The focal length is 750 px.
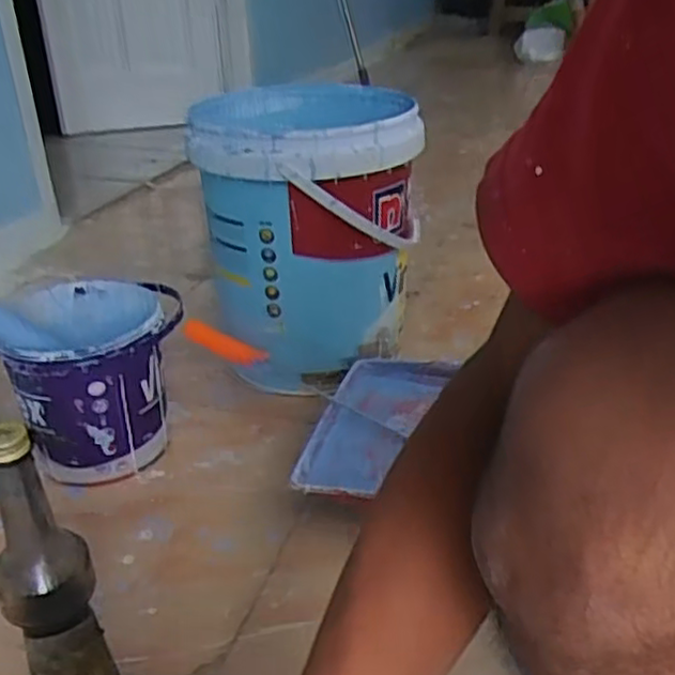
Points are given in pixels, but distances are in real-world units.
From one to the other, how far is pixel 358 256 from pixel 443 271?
1.676 ft

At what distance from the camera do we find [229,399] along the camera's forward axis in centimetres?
108.4

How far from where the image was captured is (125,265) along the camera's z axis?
1604mm

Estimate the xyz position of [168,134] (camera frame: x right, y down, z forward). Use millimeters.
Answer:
(-567, -682, 2504)

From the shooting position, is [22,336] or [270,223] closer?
[22,336]

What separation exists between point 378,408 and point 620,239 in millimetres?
695

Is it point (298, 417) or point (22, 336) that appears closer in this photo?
point (22, 336)

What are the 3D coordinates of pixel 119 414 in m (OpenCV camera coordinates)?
(-0.252, 0.089, 0.866)

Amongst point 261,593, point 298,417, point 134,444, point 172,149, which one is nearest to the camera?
point 261,593

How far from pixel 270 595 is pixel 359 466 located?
0.174 m

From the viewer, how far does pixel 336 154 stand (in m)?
0.869

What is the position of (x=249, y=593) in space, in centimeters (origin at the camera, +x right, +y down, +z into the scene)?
(-8.6, 25.0, 73.6)

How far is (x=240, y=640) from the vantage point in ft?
2.273

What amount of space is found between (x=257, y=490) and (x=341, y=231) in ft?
1.090

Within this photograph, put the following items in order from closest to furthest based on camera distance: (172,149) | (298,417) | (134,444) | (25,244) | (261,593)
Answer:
(261,593), (134,444), (298,417), (25,244), (172,149)

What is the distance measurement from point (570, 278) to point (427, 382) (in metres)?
0.712

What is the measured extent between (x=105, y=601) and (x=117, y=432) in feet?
0.677

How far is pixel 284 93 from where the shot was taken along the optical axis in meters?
1.149

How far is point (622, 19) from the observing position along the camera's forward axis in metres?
0.234

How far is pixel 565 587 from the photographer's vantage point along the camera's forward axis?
217mm

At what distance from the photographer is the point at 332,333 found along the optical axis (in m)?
1.007

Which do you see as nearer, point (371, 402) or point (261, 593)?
point (261, 593)

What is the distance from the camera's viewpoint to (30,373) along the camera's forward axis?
815mm
